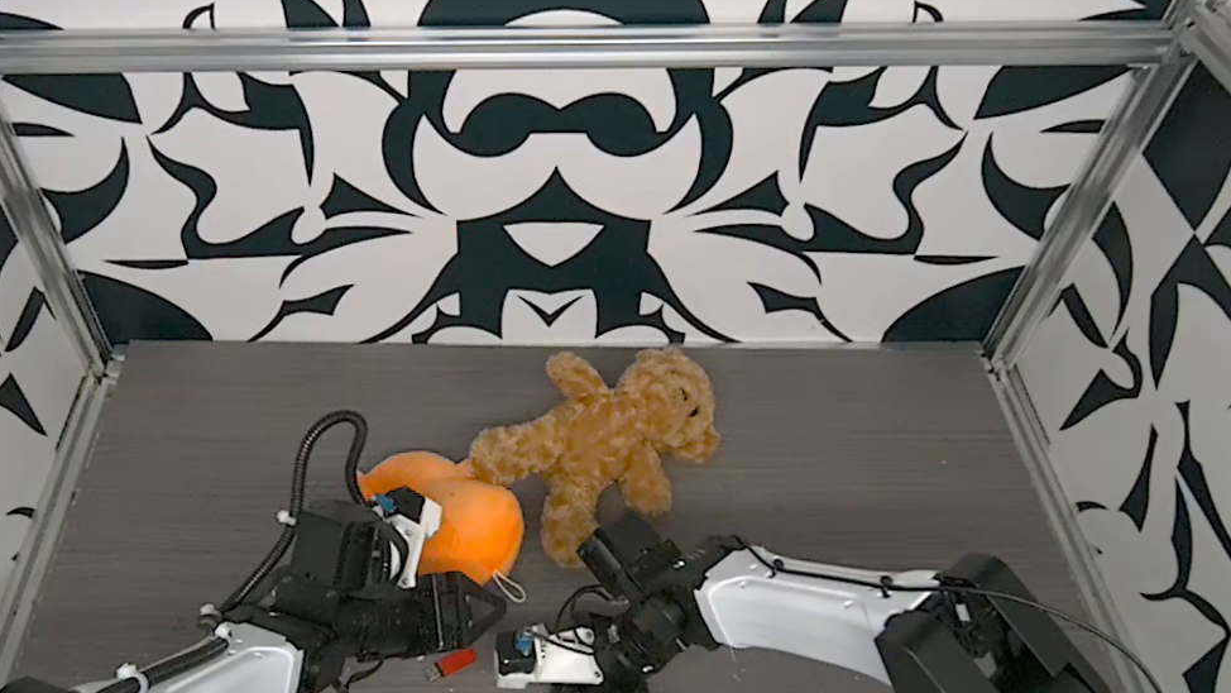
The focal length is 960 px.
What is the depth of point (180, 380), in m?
1.216
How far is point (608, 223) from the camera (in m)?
1.128
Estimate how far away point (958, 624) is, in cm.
56.7
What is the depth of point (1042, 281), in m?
1.160
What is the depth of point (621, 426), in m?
1.059
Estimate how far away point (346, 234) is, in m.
1.116
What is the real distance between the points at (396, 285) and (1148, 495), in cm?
86.6
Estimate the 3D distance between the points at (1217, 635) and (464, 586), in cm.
71.6
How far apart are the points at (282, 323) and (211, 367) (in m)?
0.111
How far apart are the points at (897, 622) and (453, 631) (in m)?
0.376
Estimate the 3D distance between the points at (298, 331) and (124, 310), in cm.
21.7
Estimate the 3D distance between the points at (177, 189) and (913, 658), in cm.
91.5
